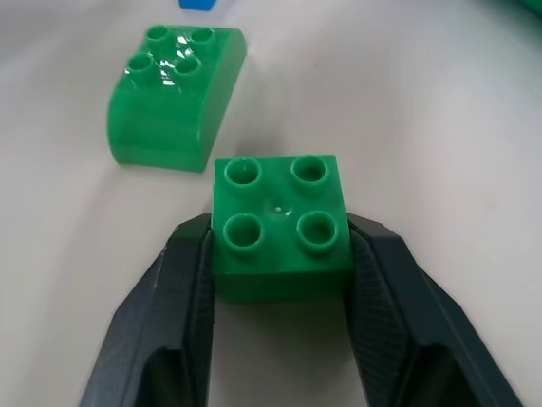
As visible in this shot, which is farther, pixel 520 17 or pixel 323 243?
pixel 520 17

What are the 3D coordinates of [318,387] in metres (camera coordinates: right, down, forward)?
(0.010, 0.040, 0.082)

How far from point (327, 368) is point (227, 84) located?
96 millimetres

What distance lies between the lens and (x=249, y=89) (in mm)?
142

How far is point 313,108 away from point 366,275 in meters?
0.08

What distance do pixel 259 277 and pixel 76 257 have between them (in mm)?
63

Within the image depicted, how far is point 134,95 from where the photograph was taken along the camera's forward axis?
0.368 feet

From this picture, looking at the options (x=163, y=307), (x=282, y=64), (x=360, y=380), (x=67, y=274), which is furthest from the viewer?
(x=282, y=64)

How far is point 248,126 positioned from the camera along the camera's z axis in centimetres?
13.2

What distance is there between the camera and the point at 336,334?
0.09 metres

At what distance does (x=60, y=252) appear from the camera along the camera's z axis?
0.361 ft

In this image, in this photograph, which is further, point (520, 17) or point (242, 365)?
point (520, 17)

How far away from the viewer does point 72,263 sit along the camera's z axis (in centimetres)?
10.8

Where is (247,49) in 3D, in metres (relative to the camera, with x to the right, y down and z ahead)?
(-0.010, -0.065, 0.155)

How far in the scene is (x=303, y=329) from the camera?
0.09m

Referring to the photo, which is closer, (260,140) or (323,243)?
(323,243)

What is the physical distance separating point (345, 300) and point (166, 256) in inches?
1.63

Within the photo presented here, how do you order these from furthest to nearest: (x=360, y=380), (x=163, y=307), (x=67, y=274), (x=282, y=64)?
1. (x=282, y=64)
2. (x=67, y=274)
3. (x=360, y=380)
4. (x=163, y=307)

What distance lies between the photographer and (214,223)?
82 millimetres

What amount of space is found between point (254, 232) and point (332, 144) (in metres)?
0.06

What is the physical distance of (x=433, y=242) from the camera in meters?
0.10

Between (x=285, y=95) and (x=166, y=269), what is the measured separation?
0.09 m

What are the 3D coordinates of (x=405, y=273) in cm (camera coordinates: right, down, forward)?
(2.3, 1.2, 6.6)
